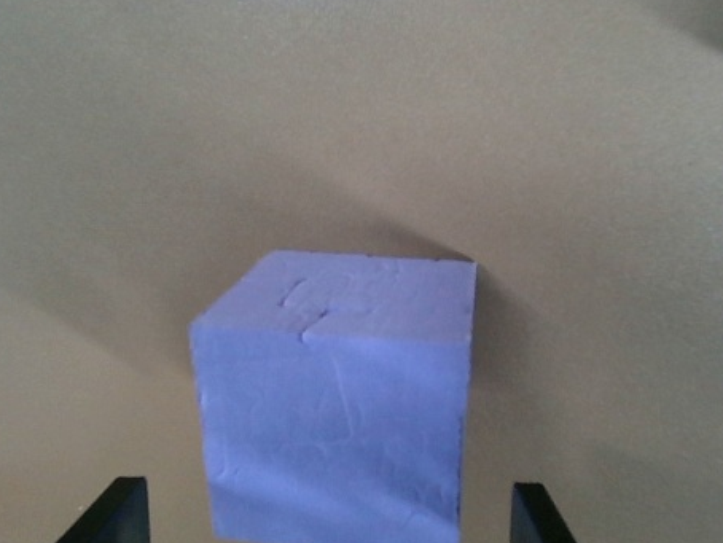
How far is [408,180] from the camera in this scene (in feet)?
0.58

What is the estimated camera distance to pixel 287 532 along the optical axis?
14.9 cm

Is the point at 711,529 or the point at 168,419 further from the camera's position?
the point at 168,419

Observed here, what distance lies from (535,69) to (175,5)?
101mm

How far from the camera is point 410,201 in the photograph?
17.8 cm

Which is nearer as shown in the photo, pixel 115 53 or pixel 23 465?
pixel 115 53

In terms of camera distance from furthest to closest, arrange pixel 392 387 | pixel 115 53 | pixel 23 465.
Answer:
1. pixel 23 465
2. pixel 115 53
3. pixel 392 387

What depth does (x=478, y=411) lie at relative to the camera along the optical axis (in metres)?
0.19

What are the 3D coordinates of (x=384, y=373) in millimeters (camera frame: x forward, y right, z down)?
(131, 5, 22)

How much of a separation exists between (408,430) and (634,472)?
9.8 cm

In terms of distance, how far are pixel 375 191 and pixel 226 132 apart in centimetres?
4.7

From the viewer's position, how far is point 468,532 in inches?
8.26

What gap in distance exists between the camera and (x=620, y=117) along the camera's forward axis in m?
0.16

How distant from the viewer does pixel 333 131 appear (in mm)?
176

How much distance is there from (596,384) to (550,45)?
9.8 centimetres

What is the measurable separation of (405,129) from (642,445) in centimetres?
11.9

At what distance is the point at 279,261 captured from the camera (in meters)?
0.18

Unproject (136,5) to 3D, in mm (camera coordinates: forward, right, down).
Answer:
(176, -64, -76)

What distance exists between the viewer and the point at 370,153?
176mm

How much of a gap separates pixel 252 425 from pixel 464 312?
5.5cm

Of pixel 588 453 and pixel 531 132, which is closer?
pixel 531 132

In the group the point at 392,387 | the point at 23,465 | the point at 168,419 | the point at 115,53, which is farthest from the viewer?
the point at 23,465

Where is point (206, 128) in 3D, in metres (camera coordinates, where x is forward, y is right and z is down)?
(0.184, -0.046, -0.042)
